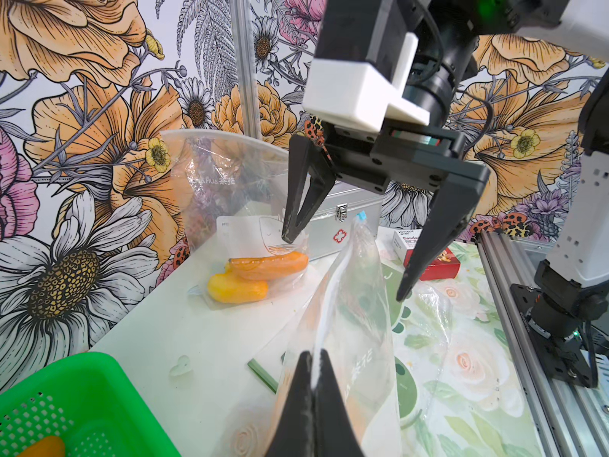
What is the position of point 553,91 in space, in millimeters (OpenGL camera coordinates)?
(557, 287, -537)

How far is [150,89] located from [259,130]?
0.364 metres

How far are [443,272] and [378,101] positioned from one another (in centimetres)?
56.2

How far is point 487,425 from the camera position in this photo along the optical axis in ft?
1.193

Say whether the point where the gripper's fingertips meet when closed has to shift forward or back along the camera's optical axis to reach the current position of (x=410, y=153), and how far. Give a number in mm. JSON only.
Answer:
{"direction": "forward", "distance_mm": 71}

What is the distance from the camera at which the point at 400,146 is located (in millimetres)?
171

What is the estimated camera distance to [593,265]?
0.355 m

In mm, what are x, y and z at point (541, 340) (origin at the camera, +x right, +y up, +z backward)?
(435, -192, -453)

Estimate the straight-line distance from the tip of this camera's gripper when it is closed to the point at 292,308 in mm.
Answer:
449

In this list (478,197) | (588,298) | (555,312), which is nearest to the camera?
(478,197)

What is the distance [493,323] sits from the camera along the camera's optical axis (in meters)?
0.494

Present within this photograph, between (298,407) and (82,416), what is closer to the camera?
(298,407)

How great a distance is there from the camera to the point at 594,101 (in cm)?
28.3

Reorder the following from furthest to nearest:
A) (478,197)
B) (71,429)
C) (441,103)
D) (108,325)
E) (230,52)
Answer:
1. (230,52)
2. (108,325)
3. (71,429)
4. (441,103)
5. (478,197)

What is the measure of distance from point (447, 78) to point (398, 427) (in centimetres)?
40.9

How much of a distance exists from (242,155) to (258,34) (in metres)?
0.458

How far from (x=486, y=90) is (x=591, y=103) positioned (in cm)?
34.4

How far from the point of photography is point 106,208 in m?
0.457

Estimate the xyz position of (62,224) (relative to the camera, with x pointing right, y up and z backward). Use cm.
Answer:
(-36.2, 0.6, -40.3)

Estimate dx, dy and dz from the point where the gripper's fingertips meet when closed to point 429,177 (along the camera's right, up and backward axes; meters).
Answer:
(0.082, 0.081, -0.076)

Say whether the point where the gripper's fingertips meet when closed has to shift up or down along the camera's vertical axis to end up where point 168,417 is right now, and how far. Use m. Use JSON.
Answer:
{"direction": "down", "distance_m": 0.206}

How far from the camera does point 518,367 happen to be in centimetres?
42.8

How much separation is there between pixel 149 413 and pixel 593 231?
60.5 centimetres

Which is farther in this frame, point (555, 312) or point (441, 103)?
point (555, 312)

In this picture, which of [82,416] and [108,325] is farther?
[108,325]

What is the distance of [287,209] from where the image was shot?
0.214 metres

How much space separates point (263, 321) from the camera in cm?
51.2
